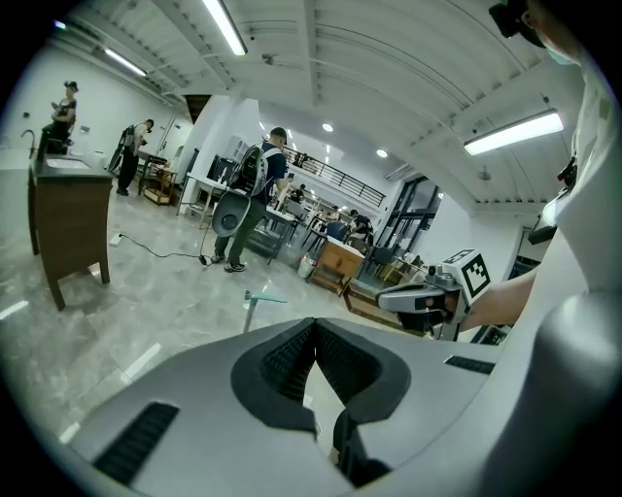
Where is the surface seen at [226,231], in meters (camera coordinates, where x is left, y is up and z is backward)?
(0.804, 0.142, -1.272)

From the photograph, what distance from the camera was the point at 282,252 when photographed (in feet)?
8.569

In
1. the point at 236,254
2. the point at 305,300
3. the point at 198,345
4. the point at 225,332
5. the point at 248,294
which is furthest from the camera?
the point at 305,300

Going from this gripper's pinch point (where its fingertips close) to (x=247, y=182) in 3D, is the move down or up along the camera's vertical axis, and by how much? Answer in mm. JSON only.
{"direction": "up", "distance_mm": 678}

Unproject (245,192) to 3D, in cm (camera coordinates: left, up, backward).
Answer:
(64.4, 52.1, -130.2)

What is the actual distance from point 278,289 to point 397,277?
324.1 centimetres

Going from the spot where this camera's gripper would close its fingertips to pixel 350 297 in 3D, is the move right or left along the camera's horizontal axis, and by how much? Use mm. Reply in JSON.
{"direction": "right", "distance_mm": 583}

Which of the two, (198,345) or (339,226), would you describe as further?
(339,226)

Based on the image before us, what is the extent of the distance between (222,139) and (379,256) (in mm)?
4399

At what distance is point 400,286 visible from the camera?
24.8 centimetres

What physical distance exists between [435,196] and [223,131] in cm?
625.4

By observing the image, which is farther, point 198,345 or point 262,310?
point 262,310

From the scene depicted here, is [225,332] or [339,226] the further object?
[339,226]

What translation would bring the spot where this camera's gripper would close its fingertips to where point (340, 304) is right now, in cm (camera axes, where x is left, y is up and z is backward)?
(-41.0, -79.7, -194.3)

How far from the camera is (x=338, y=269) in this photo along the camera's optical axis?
2.139m

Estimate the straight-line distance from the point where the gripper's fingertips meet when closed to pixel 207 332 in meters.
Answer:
1.090

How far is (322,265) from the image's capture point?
7.828 ft

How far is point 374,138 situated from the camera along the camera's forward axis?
2.287m

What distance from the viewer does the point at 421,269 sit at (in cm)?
260.6

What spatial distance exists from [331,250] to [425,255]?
2.781 m

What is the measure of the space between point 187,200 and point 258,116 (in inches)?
145.51

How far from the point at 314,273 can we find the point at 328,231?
1015 mm

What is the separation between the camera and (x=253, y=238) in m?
2.369

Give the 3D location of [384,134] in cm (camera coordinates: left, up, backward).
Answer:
(-126.7, 197.5, -205.9)

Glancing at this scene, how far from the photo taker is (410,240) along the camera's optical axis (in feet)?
14.782

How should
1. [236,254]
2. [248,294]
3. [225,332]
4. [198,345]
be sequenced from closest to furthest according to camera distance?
[248,294] < [198,345] < [225,332] < [236,254]

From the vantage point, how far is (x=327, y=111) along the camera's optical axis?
2.107 meters
